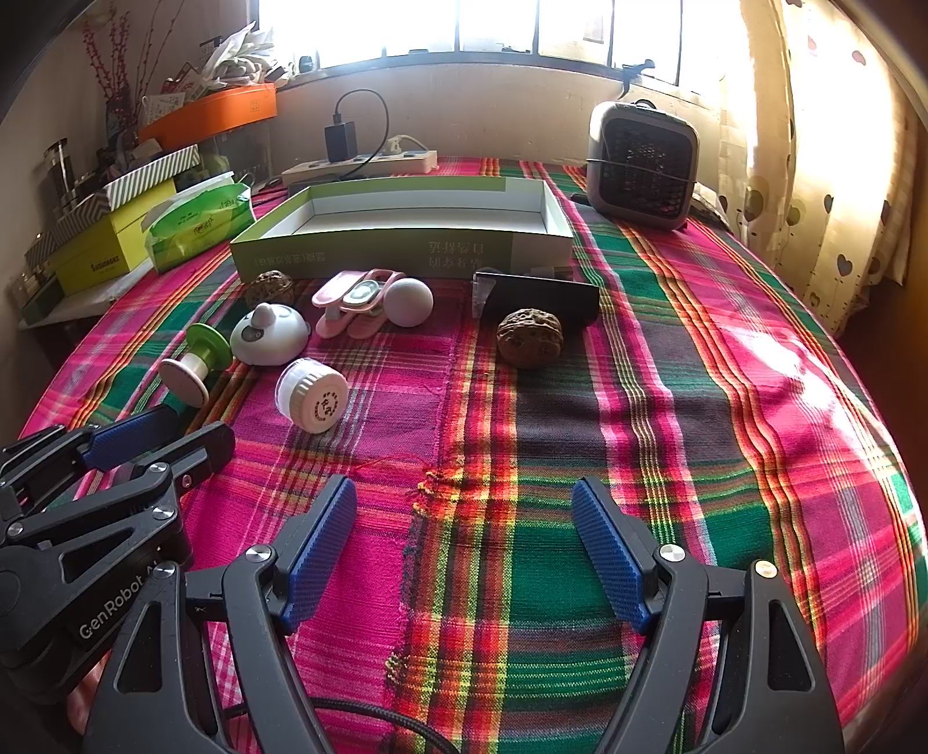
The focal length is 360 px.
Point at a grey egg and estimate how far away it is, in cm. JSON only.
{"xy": [409, 302], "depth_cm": 17.8}
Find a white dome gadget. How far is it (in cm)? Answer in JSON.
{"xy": [270, 335], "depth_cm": 16.1}
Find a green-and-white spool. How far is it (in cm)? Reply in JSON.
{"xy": [195, 366], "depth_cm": 14.0}
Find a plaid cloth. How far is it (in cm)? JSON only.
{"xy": [696, 406], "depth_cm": 14.5}
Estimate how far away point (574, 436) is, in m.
0.14
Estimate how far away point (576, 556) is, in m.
0.10
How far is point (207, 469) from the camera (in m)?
0.11
